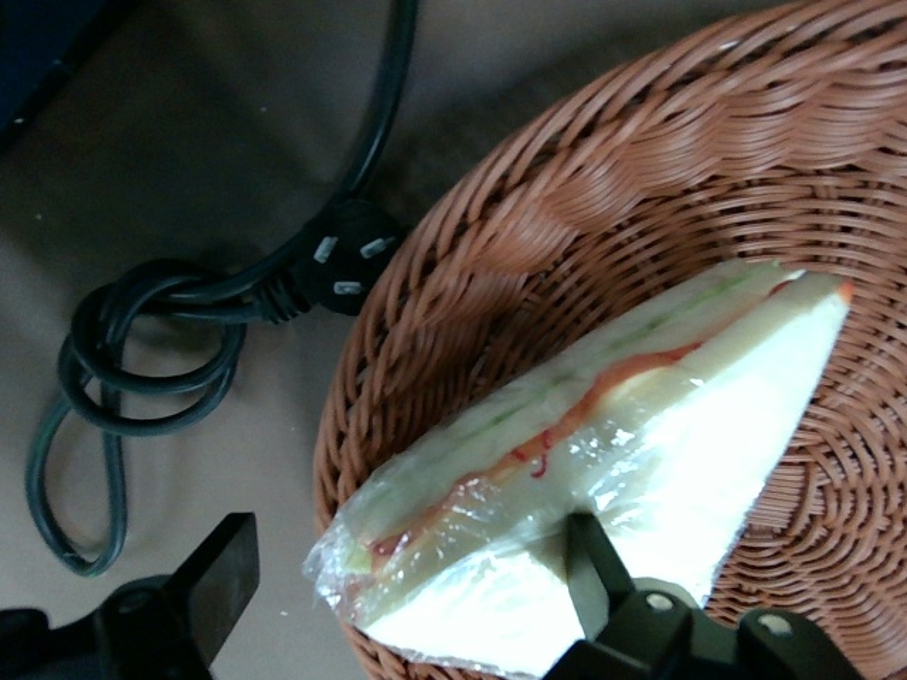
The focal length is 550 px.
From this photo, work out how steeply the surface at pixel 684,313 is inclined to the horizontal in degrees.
73 degrees

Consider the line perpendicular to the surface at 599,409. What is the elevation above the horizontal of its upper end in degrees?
40 degrees

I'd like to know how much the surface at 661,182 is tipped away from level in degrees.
56 degrees

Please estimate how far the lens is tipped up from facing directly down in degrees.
20 degrees

